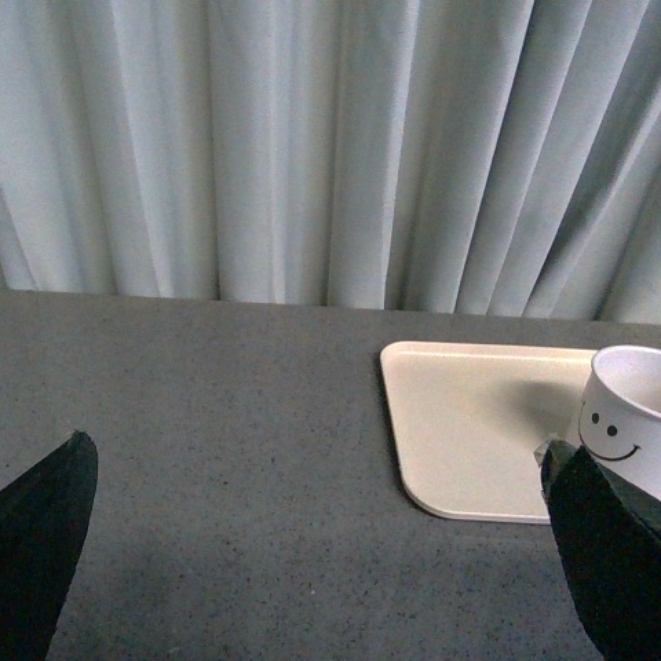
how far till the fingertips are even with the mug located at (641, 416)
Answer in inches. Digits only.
7.7
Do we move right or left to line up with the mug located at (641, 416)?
right
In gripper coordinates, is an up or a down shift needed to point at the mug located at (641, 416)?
down
